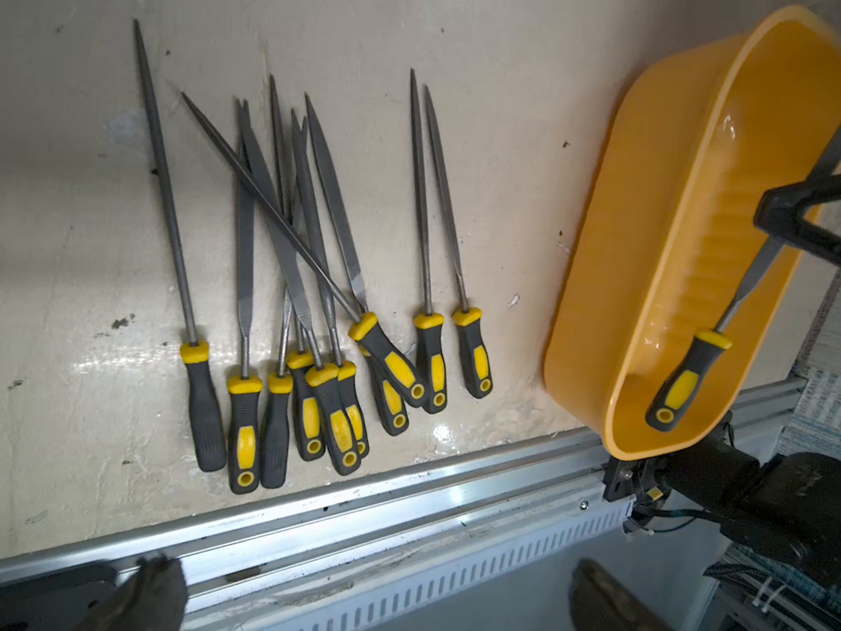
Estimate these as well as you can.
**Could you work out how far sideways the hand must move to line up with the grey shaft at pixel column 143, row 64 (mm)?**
Left: 85 mm.

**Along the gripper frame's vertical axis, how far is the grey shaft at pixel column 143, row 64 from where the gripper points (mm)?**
Up: 109 mm.

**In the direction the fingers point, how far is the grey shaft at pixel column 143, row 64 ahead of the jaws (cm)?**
11.3 cm.

